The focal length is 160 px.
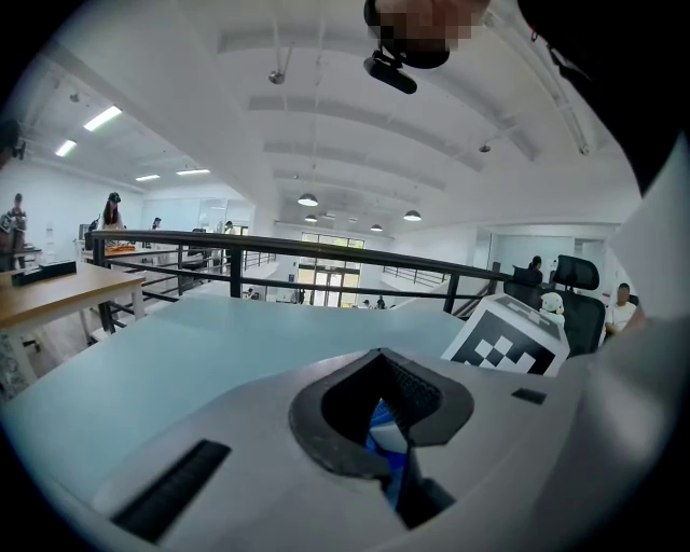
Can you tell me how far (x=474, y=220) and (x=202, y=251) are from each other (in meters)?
6.827

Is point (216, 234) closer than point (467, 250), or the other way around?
point (216, 234)

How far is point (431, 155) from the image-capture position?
341.6 centimetres

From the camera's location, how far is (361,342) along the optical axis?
429 millimetres

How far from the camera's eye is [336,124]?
2.906 m

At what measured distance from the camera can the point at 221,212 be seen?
4340mm

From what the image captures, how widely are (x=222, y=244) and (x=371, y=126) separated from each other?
12.915 ft

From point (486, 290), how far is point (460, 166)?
3383mm

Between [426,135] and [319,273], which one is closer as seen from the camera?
[426,135]

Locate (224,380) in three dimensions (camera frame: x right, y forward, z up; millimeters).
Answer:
(-206, 212, -189)

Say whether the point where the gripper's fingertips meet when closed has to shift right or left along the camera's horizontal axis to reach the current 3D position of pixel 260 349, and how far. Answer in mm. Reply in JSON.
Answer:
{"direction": "left", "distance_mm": 197}

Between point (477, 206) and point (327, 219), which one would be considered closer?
point (477, 206)

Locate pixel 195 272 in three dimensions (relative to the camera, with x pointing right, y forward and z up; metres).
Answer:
(-0.856, 0.747, -0.007)

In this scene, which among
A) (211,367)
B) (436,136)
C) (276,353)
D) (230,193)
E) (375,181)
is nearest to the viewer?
(211,367)

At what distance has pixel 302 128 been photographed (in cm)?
305.1

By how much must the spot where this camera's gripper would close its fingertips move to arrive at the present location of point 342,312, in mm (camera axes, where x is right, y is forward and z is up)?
(-14, 542, -115)

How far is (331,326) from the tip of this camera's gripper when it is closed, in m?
0.423

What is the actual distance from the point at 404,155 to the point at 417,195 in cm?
221.5

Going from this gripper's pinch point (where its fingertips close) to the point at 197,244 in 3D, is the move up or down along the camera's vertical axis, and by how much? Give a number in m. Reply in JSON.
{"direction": "up", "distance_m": 0.201}

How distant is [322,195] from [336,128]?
324.8 centimetres

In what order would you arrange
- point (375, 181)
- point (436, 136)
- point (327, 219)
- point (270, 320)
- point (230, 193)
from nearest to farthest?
point (270, 320), point (436, 136), point (230, 193), point (375, 181), point (327, 219)

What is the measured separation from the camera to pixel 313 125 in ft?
9.692

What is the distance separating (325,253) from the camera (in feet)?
2.782

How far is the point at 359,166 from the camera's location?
4411 millimetres

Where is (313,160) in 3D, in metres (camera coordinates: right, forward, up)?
(-0.915, 4.267, 3.334)

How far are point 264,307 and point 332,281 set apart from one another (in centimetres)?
709.0

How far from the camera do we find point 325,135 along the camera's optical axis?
3.295 meters
